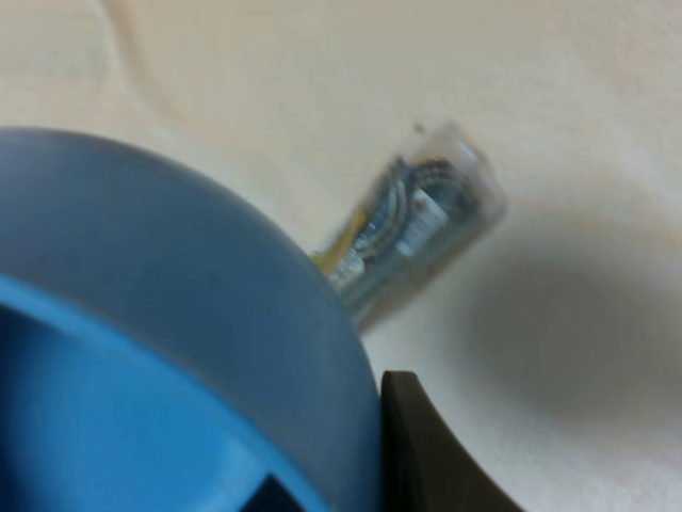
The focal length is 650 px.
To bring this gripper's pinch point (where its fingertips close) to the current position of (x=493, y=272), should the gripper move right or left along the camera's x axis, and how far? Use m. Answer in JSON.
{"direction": "right", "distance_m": 0.069}

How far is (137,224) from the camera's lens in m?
0.082

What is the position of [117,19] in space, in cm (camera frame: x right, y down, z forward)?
(-10.2, -10.7, 29.7)

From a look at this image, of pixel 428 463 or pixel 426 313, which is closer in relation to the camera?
pixel 428 463

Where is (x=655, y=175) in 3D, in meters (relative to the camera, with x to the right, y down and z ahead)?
(0.137, -0.036, 0.288)

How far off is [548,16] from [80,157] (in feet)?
0.785

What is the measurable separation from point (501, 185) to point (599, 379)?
107mm

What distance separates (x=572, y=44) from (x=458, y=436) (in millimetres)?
195

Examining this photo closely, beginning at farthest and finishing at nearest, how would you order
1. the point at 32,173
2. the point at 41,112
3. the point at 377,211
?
the point at 41,112, the point at 377,211, the point at 32,173

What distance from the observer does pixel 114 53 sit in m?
0.301

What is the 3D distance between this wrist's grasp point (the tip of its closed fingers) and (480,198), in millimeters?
193

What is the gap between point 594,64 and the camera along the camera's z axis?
27.9 centimetres

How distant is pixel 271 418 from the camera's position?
0.246 feet

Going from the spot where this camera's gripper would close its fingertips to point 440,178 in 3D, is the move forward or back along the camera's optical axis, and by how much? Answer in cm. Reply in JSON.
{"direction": "forward", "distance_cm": 15.6}

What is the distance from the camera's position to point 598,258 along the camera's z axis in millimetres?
301

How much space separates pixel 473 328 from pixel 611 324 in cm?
6.3

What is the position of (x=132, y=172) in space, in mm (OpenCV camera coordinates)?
(-29, -12, 91)

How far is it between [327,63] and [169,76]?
74 millimetres

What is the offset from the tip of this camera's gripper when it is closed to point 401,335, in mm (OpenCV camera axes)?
(26, 9, 202)

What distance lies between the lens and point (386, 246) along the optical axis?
278 mm

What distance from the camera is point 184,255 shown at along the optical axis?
0.083m

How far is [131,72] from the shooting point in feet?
0.993

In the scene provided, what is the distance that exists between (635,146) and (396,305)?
128 millimetres

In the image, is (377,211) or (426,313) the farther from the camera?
(426,313)

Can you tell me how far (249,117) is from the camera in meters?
0.302

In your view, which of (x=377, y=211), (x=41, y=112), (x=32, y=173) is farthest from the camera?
(x=41, y=112)

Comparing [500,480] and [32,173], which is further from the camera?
[500,480]
